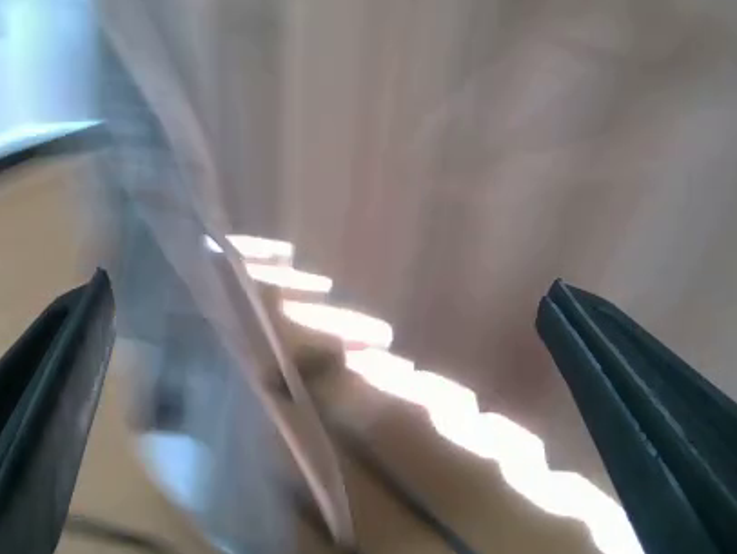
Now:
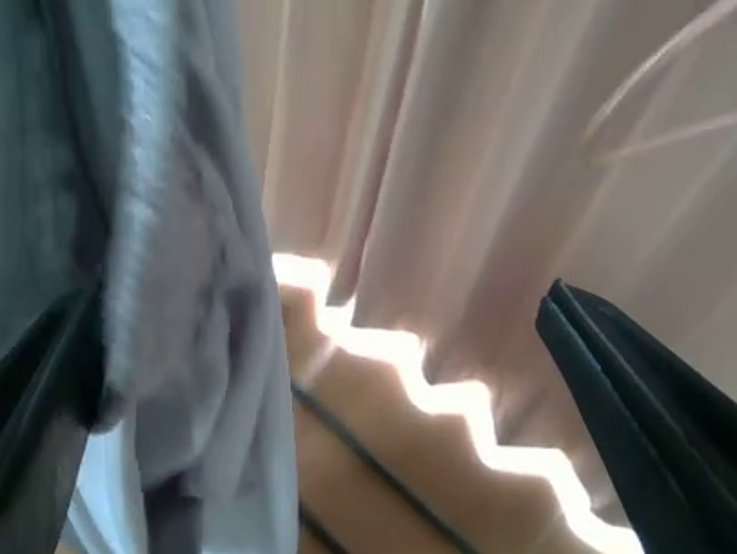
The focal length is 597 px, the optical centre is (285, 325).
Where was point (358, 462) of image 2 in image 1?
[397, 490]
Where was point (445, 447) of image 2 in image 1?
[481, 477]
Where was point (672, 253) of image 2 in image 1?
[661, 280]
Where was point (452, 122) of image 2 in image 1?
[458, 177]
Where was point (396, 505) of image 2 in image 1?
[433, 531]
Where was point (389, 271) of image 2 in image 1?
[419, 312]
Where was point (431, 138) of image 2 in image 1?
[442, 192]
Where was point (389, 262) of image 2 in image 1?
[418, 304]
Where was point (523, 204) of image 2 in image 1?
[527, 244]
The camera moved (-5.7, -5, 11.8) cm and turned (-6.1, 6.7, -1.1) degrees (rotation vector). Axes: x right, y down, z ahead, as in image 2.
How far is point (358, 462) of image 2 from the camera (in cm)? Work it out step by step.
Match in image 1: (397, 490)
Lens distortion: small
Corrected for the turn = (397, 490) rotated by (6.1, -6.7, 1.1) degrees = (322, 423)
Parallax in y = 423 − 462 = -39 px
Pixels from centre = 423 − 325 = 98 px
Depth = (focal length × move down − pixels from centre × move ahead) ÷ parallax = (597 × (-5) − 98 × 11.8) ÷ (-39) = (-2985 − 1156.4) ÷ (-39) = -4141.4 ÷ (-39) = 106.2 cm
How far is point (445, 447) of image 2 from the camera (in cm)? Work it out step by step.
Match in image 1: (481, 477)
Lens distortion: small
Corrected for the turn = (481, 477) rotated by (6.1, -6.7, 1.1) degrees = (401, 410)
Parallax in x = 401 − 445 = -44 px
Pixels from centre = 401 − 285 = 116 px
Depth = (focal length × move right − pixels from centre × move ahead) ÷ parallax = (597 × (-5.7) − 116 × 11.8) ÷ (-44) = (-3402.9 − 1368.8) ÷ (-44) = -4771.7 ÷ (-44) = 108.4 cm
